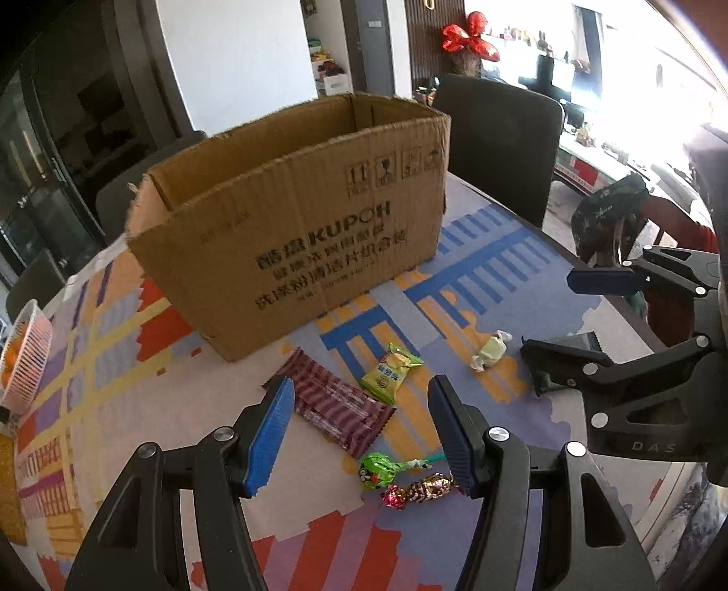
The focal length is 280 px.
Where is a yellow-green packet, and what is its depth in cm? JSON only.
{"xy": [391, 372], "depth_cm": 20.2}
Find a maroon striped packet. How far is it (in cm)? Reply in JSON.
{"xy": [336, 404], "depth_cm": 19.6}
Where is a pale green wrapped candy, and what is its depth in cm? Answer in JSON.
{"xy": [490, 350], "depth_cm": 20.4}
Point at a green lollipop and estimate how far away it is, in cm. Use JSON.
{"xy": [380, 468], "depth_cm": 15.3}
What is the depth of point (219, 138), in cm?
20.7
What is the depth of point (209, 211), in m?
0.129
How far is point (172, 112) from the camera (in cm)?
77.2
